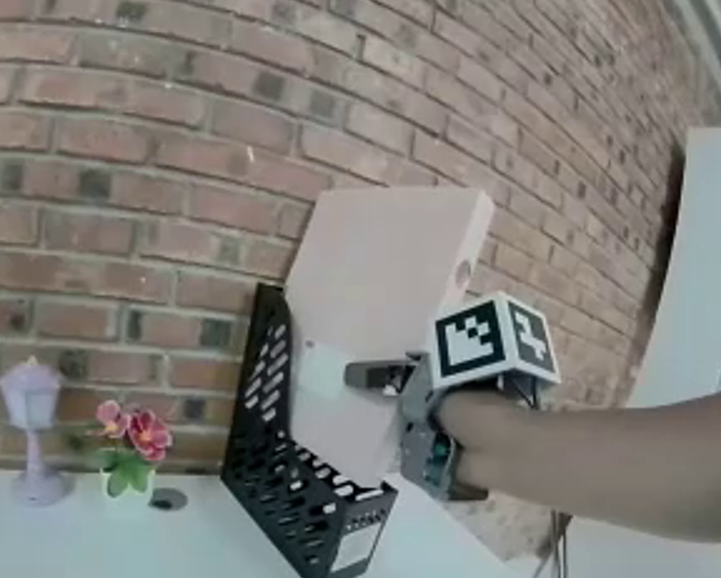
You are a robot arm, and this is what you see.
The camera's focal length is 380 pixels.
Find the depth of the holder near (301, 486).
A) 22.3 in
B) 10.4 in
C) 15.2 in
C) 15.2 in
Check which of the folder near (386, 296) and the spot at pixel (466, 399) is farther from the camera.
A) the folder near (386, 296)
B) the spot at pixel (466, 399)
A) the folder near (386, 296)
Give me the range from the camera to the spot at pixel (88, 238).
A) 45.9 in
B) 9.5 in
C) 16.1 in
D) 27.2 in
C) 16.1 in
Please report the distance between the lens and the spot at pixel (496, 344).
A) 10.9 in
B) 6.2 in
A) 10.9 in
